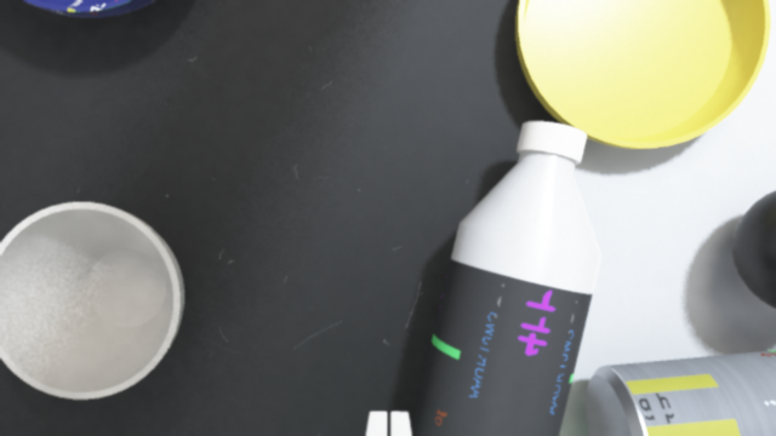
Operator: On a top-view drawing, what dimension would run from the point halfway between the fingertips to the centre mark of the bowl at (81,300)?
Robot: 5.5in.
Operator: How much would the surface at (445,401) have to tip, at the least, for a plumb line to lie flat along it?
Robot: 42 deg.
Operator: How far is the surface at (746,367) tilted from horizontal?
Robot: 72 deg.
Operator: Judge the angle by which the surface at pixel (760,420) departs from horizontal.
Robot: 26 deg.
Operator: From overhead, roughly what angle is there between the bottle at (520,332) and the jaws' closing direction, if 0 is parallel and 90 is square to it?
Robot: 77 deg.
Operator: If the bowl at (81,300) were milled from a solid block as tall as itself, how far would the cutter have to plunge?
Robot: 1.7in.
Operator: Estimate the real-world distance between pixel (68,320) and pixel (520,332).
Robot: 8.8in.
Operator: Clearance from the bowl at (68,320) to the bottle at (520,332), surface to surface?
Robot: 4.6in.
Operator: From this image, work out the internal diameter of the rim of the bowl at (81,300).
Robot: 3.3in.
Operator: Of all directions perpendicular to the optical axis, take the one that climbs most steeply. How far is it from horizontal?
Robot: 0 deg.
